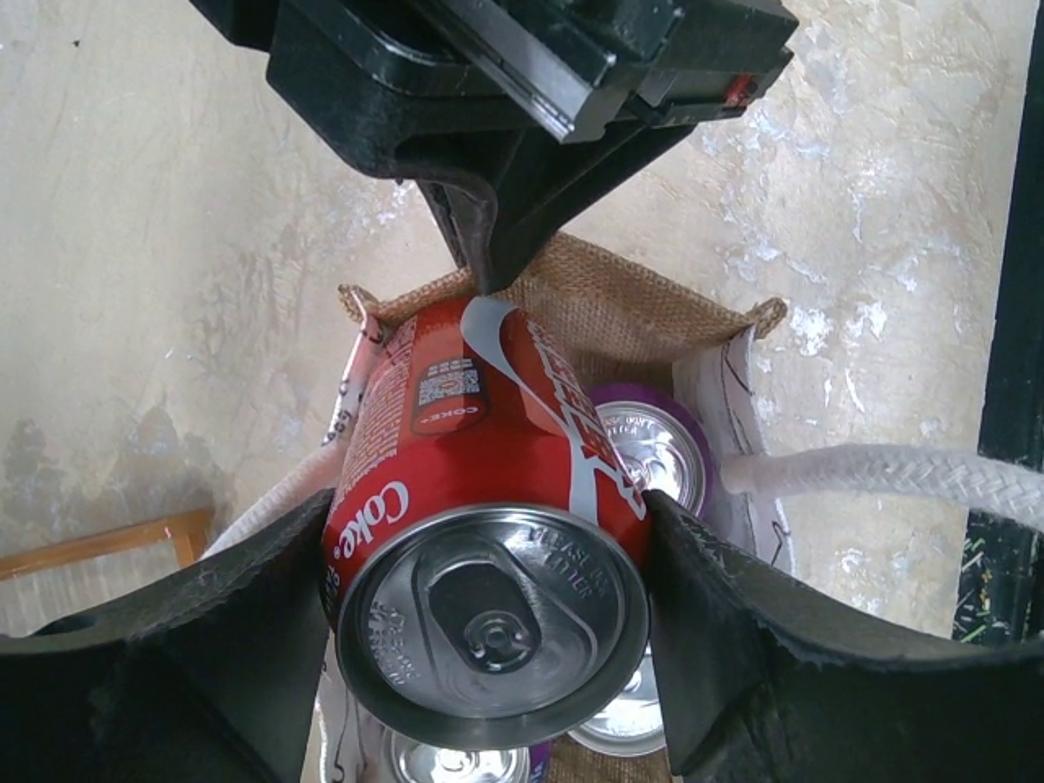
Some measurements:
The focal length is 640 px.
<question>For a two-finger grasp, how wide is the red cola can?</question>
<answer>That'd be about 2.3 inches.</answer>
<question>Quick question, how long is the red cola can?</question>
<answer>I'd say 4.3 inches.</answer>
